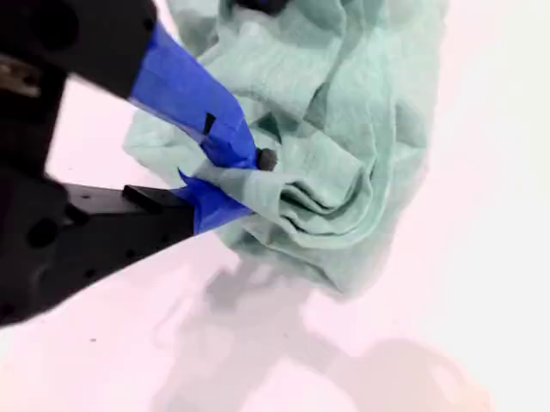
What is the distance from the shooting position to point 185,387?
0.217 metres

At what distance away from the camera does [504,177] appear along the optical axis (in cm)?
15.5

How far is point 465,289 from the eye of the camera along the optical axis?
6.08 inches

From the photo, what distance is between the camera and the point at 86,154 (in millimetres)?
302

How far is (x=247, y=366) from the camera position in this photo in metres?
0.197

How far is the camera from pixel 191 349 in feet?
0.716

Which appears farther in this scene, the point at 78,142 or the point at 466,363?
the point at 78,142

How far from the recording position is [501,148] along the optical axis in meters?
0.157

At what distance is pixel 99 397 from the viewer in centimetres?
25.1

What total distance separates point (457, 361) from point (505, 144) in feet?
0.325

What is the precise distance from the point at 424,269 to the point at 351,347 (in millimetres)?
53

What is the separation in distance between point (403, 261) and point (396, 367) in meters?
0.049

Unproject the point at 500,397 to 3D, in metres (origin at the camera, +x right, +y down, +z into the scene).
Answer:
(0.077, 0.082, 0.142)

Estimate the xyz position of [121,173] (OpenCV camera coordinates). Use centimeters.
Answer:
(-12.8, -2.0, 27.7)

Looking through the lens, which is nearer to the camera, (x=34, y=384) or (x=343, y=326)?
(x=343, y=326)

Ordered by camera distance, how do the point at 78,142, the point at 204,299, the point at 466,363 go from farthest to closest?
the point at 78,142
the point at 204,299
the point at 466,363

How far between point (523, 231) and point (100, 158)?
0.284m

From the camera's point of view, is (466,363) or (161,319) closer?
(466,363)

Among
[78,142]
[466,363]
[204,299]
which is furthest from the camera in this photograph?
[78,142]

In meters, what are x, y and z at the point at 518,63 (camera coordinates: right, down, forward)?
(0.094, -0.063, 0.160)

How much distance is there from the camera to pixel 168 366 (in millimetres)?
225

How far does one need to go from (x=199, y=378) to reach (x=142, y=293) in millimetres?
71

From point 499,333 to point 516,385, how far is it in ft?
0.065
